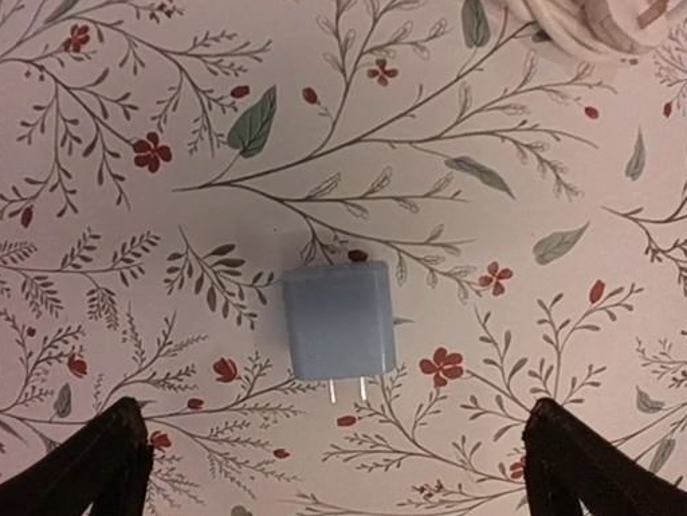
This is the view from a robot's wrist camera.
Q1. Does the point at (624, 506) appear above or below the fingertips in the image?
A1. Below.

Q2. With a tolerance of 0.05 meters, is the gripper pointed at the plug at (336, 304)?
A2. Yes.

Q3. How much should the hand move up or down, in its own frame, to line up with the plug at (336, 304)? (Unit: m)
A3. Down 0.021 meters.

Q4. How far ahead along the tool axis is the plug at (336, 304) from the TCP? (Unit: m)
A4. Approx. 0.074 meters.

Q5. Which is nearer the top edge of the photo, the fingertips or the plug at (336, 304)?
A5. The plug at (336, 304).

